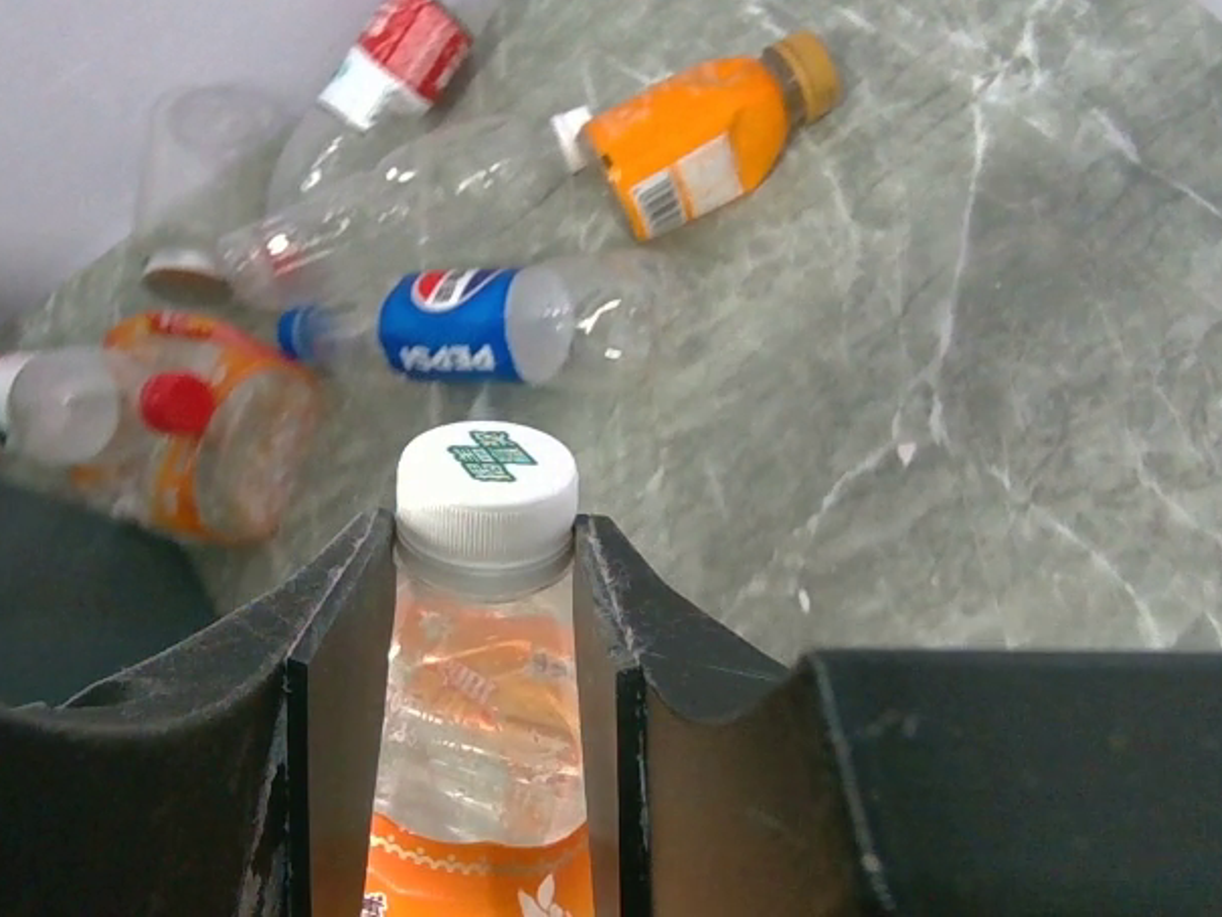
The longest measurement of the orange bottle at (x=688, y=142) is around 116 mm.
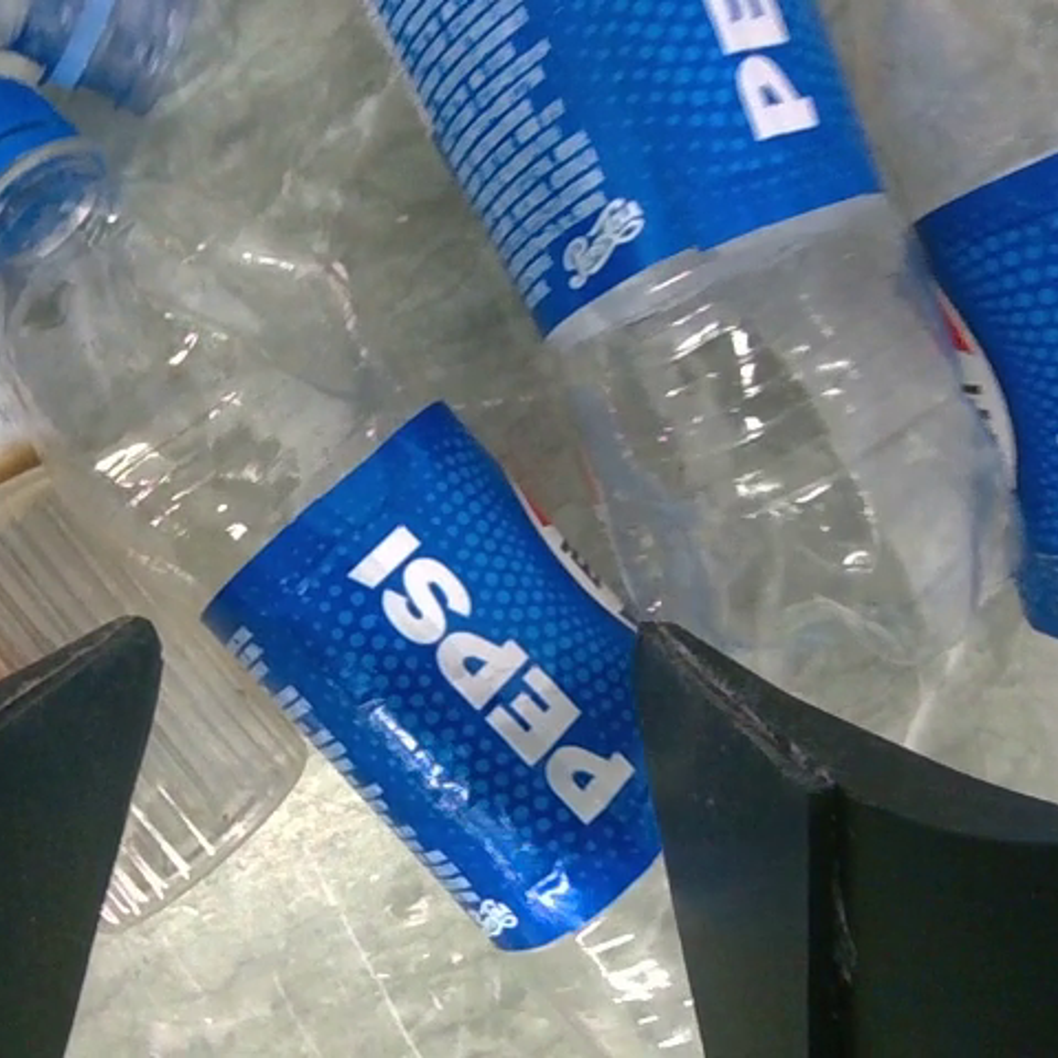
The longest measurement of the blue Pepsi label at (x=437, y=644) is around 75 mm.
